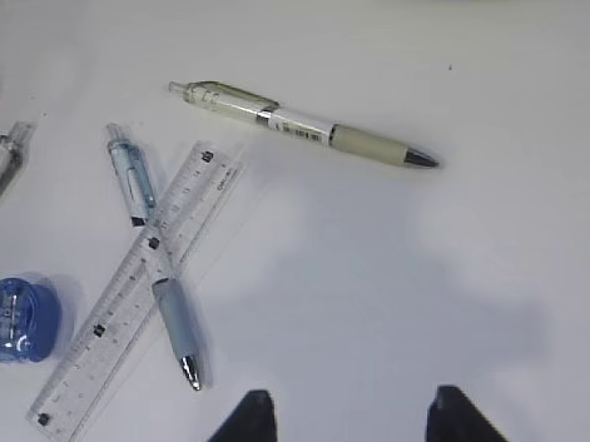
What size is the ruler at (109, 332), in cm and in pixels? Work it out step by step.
True span ~ 16.3 cm
Endpoints: (46, 435), (222, 153)
Span in pixels = sqrt((222 - 46)**2 + (435 - 153)**2) = 332 px
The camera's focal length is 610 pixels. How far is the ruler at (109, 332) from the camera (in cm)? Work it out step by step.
Distance from the camera = focal length * true span / span in pixels = 610 * 16.3 / 332 = 29.9 cm
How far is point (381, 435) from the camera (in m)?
0.274
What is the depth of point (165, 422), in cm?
29.0
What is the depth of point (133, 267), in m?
0.306
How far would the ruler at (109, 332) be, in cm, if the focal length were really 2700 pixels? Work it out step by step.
Distance from the camera = focal length * true span / span in pixels = 2700 * 16.3 / 332 = 132.6 cm
